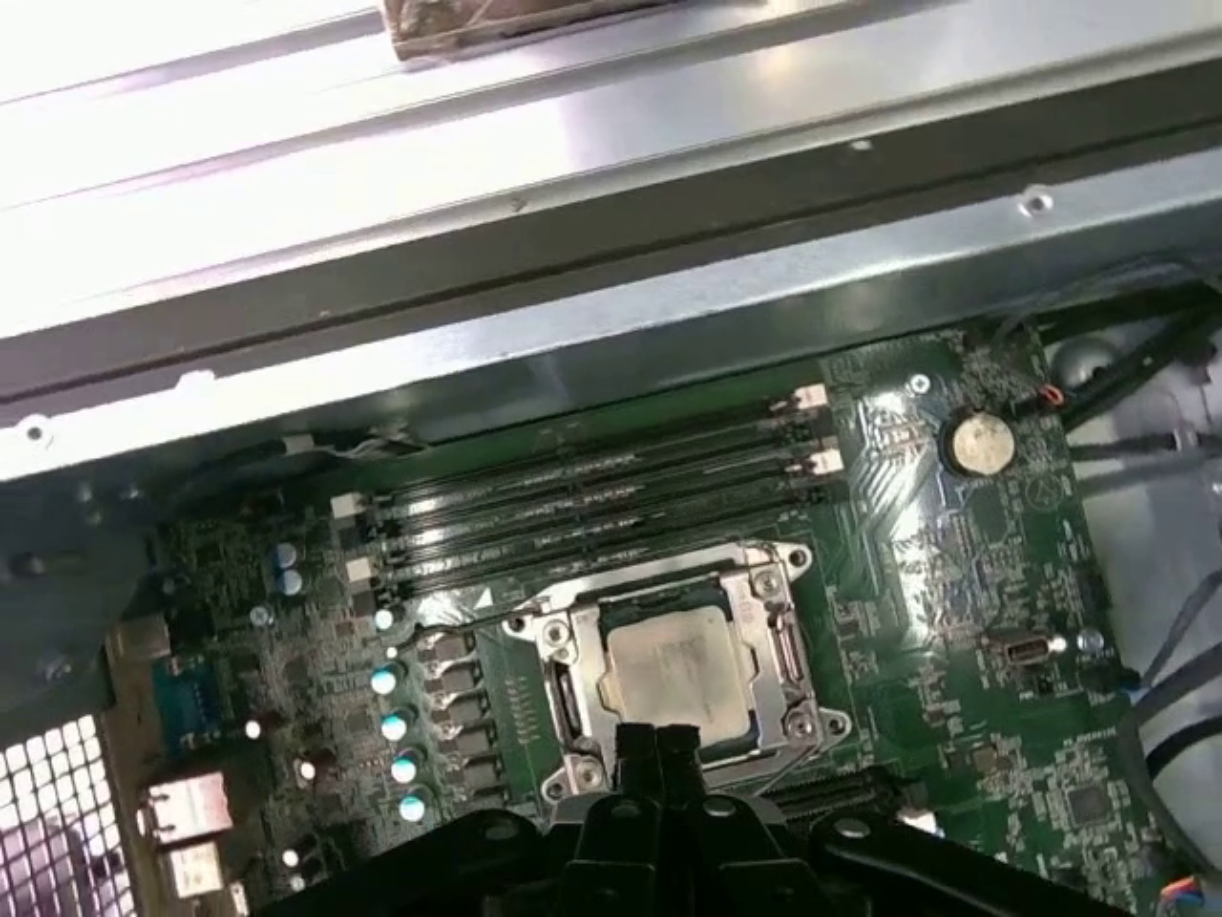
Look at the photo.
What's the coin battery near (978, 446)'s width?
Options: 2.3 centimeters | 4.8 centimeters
2.3 centimeters
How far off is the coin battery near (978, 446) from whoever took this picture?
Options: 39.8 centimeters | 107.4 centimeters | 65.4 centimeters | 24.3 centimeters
24.3 centimeters
